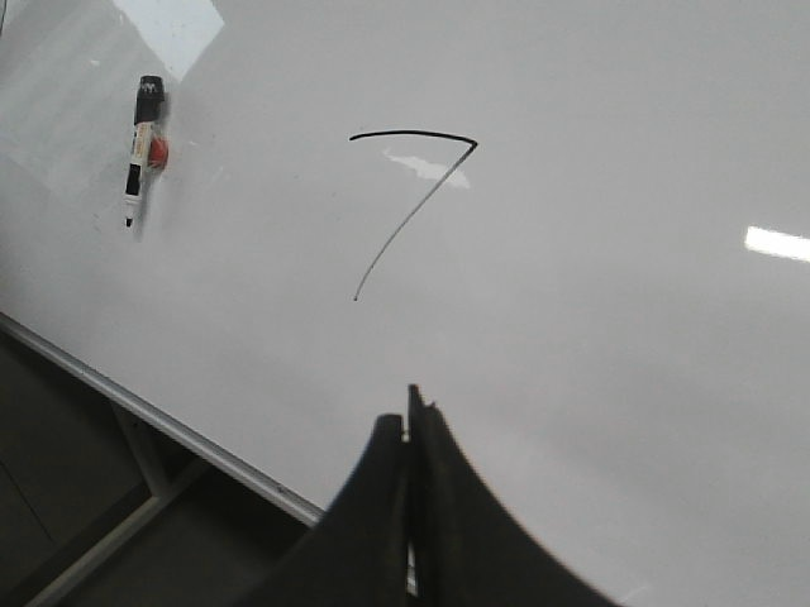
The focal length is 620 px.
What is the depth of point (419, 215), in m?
0.458
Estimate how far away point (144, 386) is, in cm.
61.9
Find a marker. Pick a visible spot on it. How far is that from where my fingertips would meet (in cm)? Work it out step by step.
Where the fingertips would meet: at (416, 459), depth ≈ 11.7 cm
Marker: at (149, 89), depth ≈ 57.1 cm
Ahead = object depth - fingertip depth = 57.1 - 11.7 = 45.4 cm
Right of the fingertips ≈ -23.1 cm
Down from the fingertips ≈ -21.4 cm
Distance = √(ahead² + right² + down²) = √(45.4² + (-23.1)² + (-21.4)²) = 55.3 cm
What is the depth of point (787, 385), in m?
0.330
